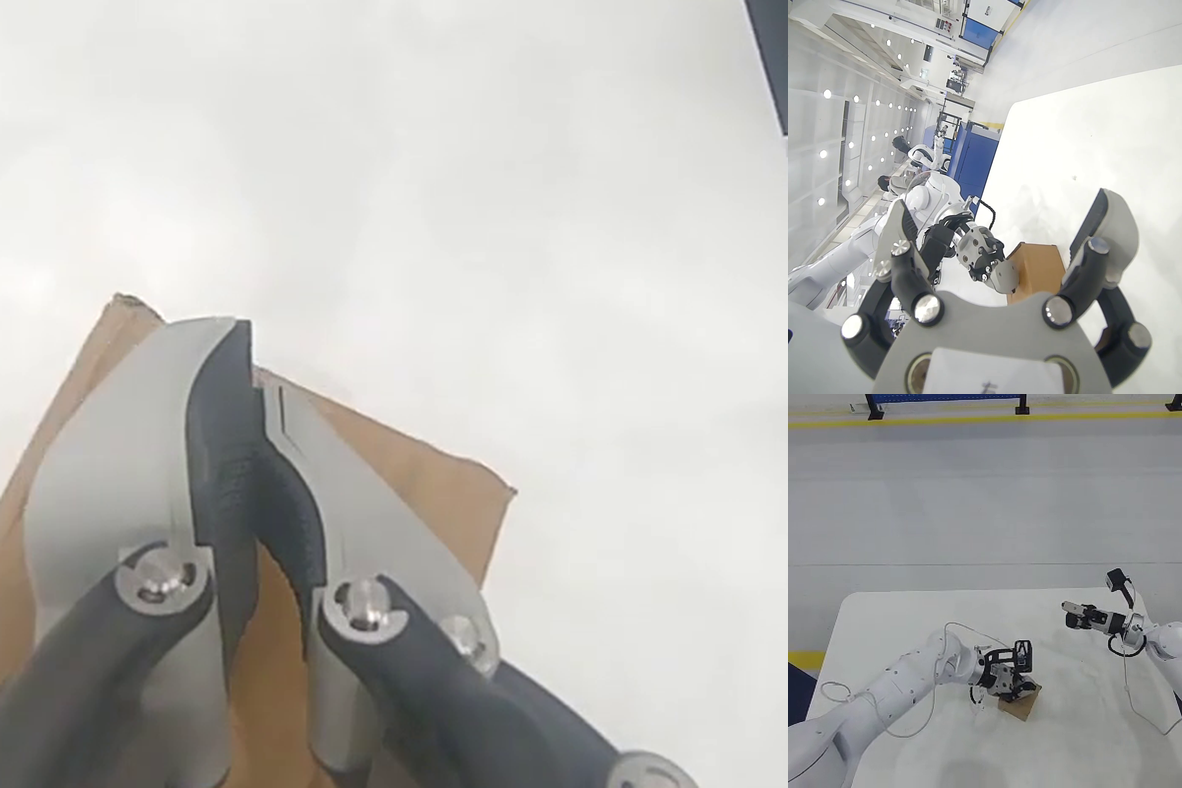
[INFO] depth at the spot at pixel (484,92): 0.28 m
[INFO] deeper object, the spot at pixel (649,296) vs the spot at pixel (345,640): the spot at pixel (649,296)
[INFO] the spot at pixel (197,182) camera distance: 0.23 m
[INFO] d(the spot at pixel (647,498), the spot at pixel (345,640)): 0.19 m
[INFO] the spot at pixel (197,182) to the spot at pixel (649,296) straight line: 0.15 m
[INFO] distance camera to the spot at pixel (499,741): 0.08 m
